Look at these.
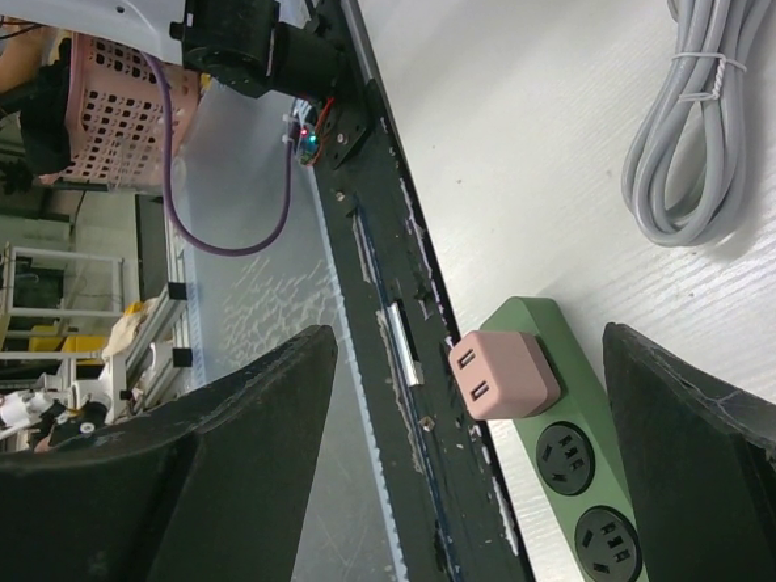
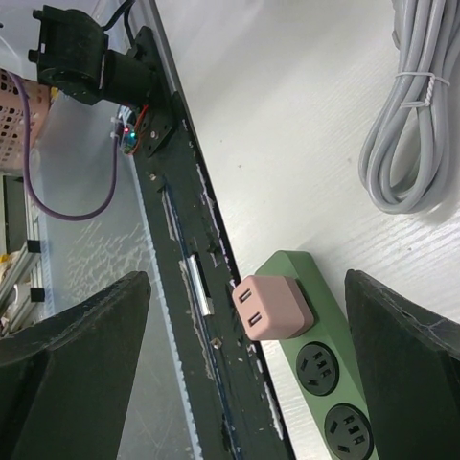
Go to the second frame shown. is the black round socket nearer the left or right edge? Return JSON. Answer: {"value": "right"}
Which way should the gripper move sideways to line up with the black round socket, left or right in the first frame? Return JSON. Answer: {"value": "right"}
